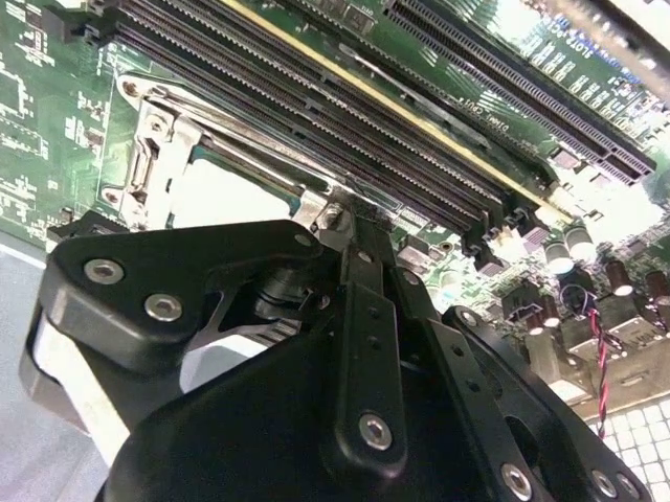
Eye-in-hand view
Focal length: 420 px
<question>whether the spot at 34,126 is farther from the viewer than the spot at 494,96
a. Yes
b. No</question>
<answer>a</answer>
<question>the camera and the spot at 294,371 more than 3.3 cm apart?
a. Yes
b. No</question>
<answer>a</answer>
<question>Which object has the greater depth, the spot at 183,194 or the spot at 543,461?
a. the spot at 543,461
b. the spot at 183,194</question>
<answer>b</answer>
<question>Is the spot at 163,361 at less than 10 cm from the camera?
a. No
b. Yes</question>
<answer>b</answer>
